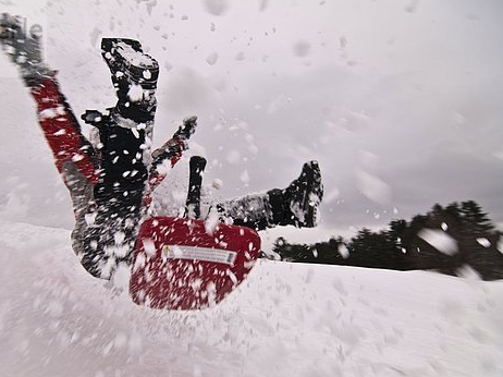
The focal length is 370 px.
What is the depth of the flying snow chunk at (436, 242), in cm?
186.6
